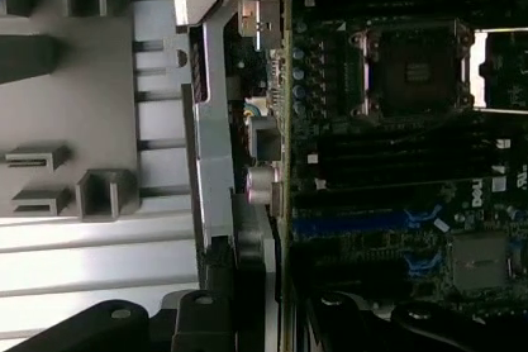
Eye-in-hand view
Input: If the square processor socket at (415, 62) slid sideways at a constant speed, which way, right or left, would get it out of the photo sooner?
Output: Right.
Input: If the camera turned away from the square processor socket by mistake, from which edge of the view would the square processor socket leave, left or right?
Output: Right.
